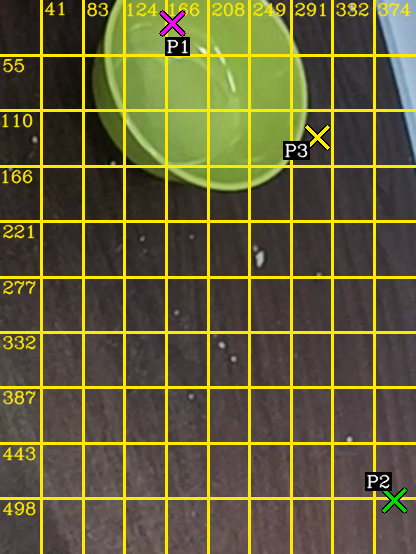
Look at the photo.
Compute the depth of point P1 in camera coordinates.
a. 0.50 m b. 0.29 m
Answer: b.
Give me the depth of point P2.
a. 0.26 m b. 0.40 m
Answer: b.
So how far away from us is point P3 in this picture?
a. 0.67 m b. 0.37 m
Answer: b.
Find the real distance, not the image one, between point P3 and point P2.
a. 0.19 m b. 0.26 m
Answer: b.
